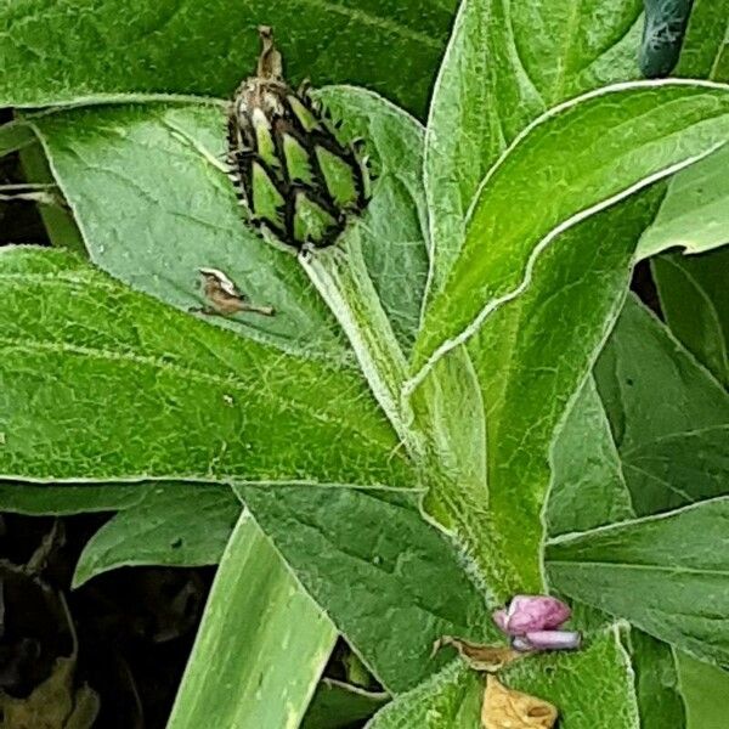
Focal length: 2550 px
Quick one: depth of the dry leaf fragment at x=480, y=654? 12.7 inches.
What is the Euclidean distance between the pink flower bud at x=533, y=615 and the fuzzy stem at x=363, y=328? 1.8 inches.
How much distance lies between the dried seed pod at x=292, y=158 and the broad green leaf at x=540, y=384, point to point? 2.1 inches.
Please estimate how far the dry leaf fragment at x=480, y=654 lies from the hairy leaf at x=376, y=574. 1.3 inches.
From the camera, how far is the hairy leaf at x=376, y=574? 13.8 inches.
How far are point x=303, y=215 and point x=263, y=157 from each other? 0.4 inches.
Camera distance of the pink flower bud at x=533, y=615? 12.5 inches.
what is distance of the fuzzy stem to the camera 11.9 inches.
